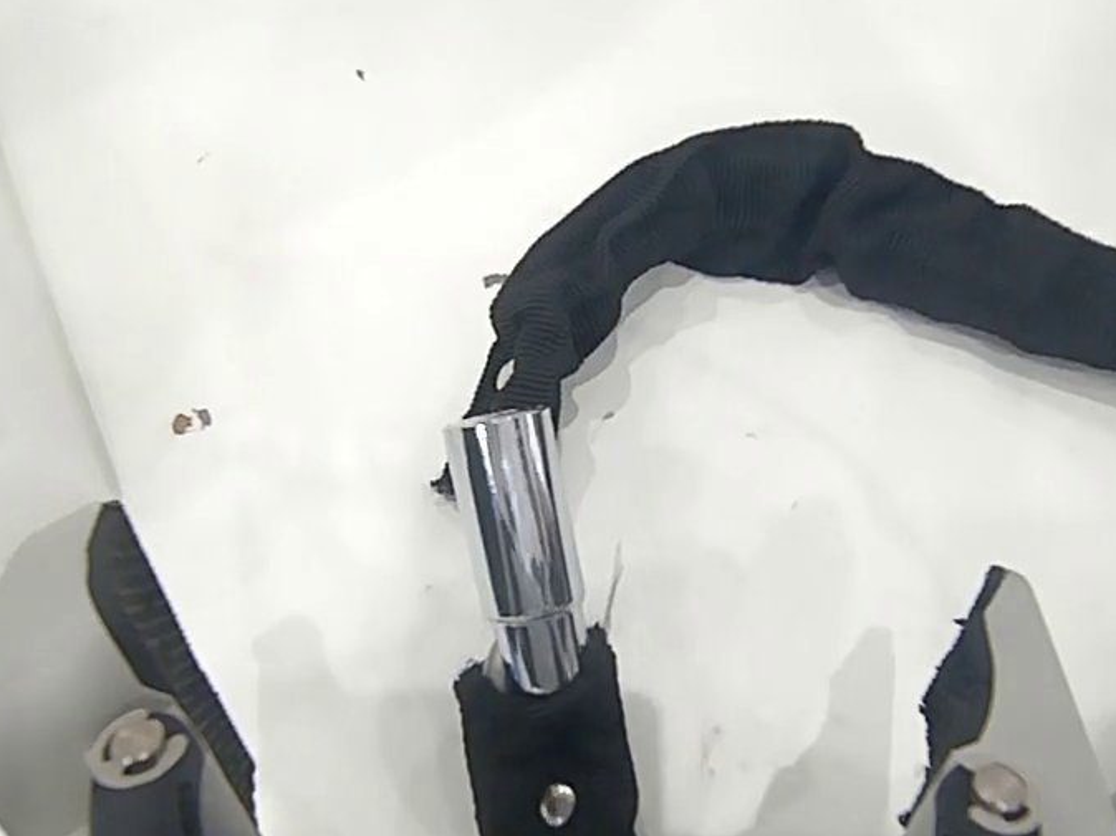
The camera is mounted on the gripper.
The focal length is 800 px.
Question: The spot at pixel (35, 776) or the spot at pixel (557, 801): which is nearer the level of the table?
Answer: The spot at pixel (557, 801).

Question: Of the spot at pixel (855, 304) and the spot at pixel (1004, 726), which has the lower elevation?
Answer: The spot at pixel (855, 304).

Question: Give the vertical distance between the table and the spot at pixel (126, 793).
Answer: 79 mm.

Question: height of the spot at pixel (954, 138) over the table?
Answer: 0 mm.

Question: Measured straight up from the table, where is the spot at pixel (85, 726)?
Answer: 73 mm.

